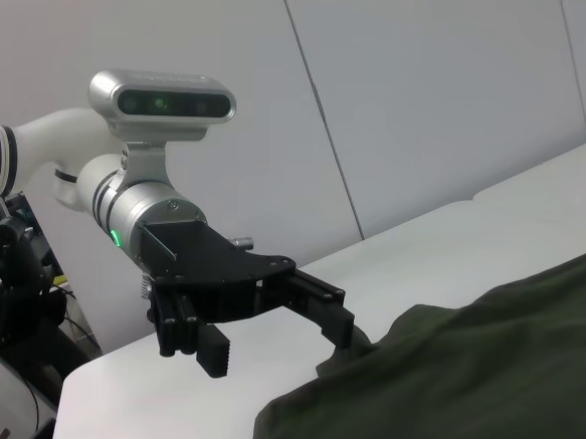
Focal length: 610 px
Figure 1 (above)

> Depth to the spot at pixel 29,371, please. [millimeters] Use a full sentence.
The distance between the lens and the spot at pixel 29,371 is 1860 millimetres.
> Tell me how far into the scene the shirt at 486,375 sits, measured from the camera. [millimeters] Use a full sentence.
The shirt at 486,375 has a depth from the camera of 475 millimetres.
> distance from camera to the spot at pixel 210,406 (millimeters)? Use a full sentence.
Measured from the camera, the spot at pixel 210,406 is 604 millimetres away.
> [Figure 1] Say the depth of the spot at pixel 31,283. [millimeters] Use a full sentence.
The depth at the spot at pixel 31,283 is 1623 millimetres.
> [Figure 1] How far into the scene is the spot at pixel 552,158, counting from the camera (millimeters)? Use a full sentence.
From the lens, the spot at pixel 552,158 is about 940 millimetres away.
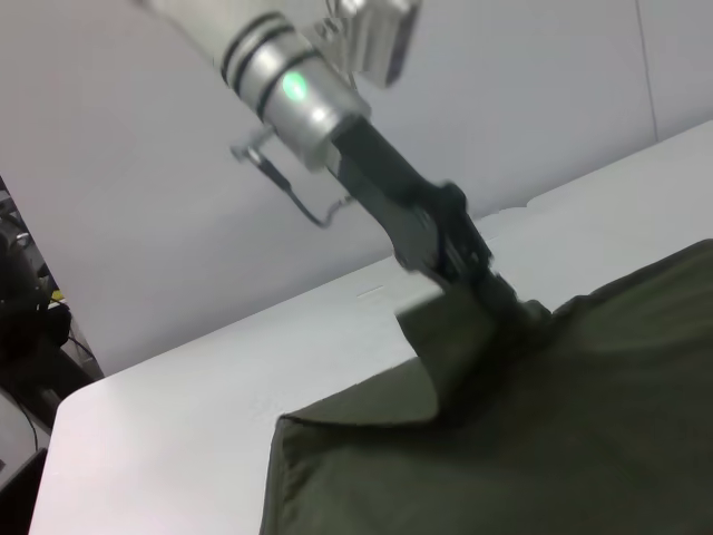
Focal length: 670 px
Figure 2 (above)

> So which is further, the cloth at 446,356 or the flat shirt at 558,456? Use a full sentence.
As for the cloth at 446,356 and the flat shirt at 558,456, the farther away is the cloth.
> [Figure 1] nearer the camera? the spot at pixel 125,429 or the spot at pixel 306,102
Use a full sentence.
In the depth comparison of the spot at pixel 125,429 and the spot at pixel 306,102, the closer one is the spot at pixel 125,429.
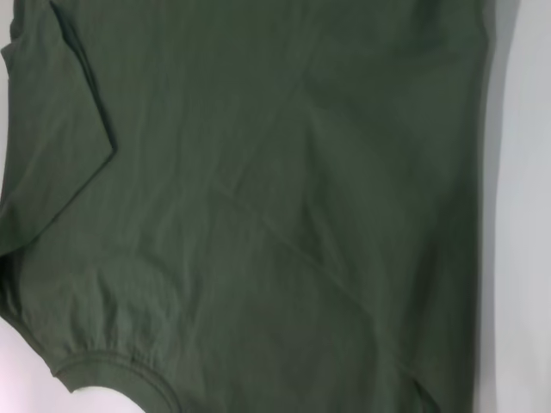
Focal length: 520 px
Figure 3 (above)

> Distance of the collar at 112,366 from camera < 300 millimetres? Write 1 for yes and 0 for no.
0
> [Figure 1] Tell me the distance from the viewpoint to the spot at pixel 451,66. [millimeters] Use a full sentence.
Measured from the camera, the spot at pixel 451,66 is 867 millimetres away.
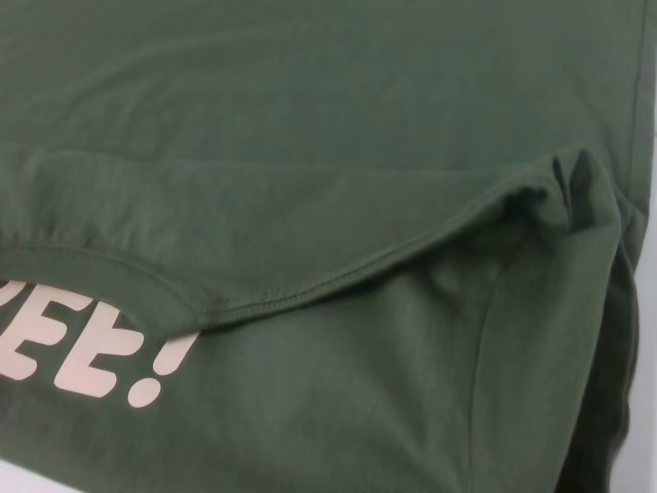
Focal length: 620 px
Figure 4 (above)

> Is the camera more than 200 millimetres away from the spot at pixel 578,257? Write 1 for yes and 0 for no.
1
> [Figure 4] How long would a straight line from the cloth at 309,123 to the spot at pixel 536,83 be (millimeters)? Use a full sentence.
The distance from the cloth at 309,123 to the spot at pixel 536,83 is 120 millimetres.
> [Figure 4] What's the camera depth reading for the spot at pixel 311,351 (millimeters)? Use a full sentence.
The spot at pixel 311,351 appears at a camera distance of 251 millimetres.
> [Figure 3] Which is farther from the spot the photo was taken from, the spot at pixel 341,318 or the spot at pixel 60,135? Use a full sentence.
Between the spot at pixel 341,318 and the spot at pixel 60,135, the one lying at greater depth is the spot at pixel 60,135.
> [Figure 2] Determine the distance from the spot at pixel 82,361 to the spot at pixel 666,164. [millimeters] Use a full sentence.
distance from the spot at pixel 82,361 to the spot at pixel 666,164 is roughly 1875 millimetres
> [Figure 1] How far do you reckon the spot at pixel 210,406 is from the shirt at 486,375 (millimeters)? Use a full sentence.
The distance of the spot at pixel 210,406 from the shirt at 486,375 is about 272 millimetres.
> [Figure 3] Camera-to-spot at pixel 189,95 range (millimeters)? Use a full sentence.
The camera sees the spot at pixel 189,95 at a depth of 364 millimetres.
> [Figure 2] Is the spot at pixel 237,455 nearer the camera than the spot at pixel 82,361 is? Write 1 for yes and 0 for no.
1
